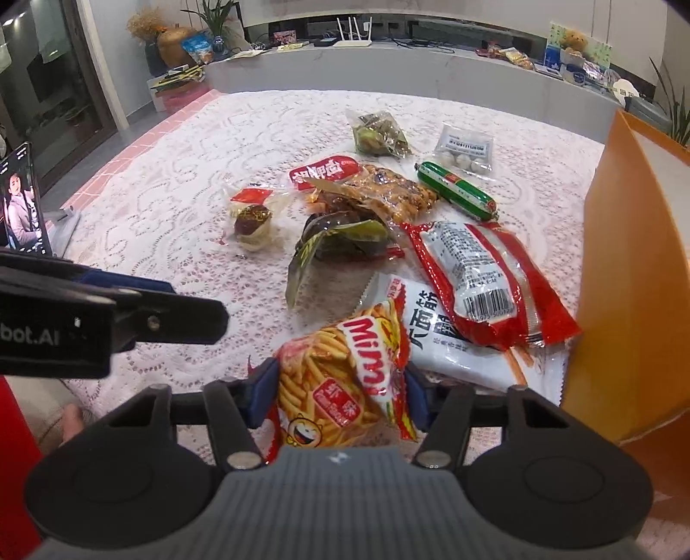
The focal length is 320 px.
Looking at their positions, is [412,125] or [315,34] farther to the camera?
[315,34]

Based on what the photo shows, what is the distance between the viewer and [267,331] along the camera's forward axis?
0.681ft

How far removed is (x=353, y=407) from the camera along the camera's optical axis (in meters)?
0.120

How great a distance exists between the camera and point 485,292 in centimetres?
16.9

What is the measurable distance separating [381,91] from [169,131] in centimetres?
133.8

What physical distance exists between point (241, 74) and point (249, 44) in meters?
0.262

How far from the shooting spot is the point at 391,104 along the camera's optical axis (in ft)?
1.445

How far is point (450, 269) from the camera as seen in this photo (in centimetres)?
19.1

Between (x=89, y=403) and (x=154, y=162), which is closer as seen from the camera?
(x=89, y=403)

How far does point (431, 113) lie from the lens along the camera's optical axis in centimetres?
41.1

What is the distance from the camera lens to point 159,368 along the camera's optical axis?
193mm

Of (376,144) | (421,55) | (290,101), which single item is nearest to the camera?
(376,144)

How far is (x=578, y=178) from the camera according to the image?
0.977ft

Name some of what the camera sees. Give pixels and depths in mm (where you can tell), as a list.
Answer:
- orange box [634,275]
- white gluten-snack packet [453,344]: 176 mm

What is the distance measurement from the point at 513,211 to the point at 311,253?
7.97 inches

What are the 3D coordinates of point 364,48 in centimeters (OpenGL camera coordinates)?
(11.4, 121.7, -129.1)

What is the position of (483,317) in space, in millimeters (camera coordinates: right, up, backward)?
(79, -15, -169)

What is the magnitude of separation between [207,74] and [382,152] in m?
2.051
